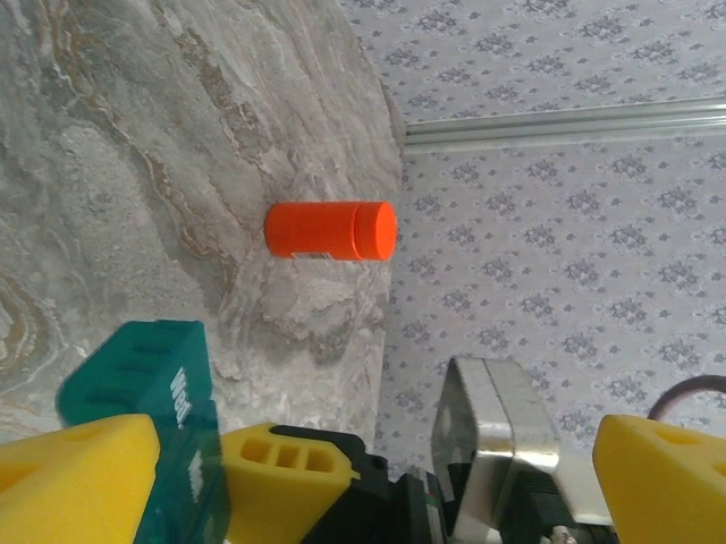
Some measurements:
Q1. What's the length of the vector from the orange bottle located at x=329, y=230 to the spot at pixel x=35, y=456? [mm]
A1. 318 millimeters

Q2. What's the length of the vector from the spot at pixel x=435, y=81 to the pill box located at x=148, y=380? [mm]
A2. 688 millimeters

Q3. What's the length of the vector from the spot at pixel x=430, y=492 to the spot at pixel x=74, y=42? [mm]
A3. 287 millimeters

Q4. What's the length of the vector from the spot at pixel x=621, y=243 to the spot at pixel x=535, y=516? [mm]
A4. 690 millimeters

